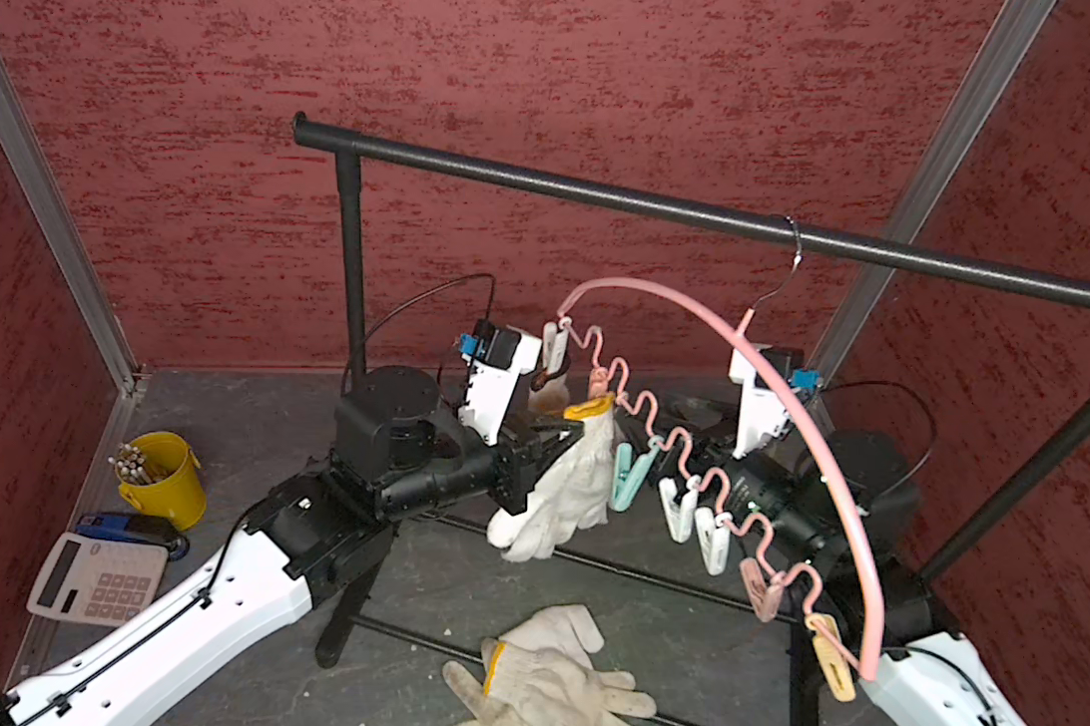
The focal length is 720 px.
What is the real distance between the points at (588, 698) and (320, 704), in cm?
32.2
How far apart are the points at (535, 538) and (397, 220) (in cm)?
53.8
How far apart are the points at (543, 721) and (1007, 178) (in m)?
0.846
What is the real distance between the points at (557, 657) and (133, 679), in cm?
57.3
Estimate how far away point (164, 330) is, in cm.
120.2
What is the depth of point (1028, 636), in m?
0.831
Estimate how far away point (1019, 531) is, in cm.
83.6
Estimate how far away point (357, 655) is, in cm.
92.2
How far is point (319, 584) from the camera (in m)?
0.502
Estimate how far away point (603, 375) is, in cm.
66.6
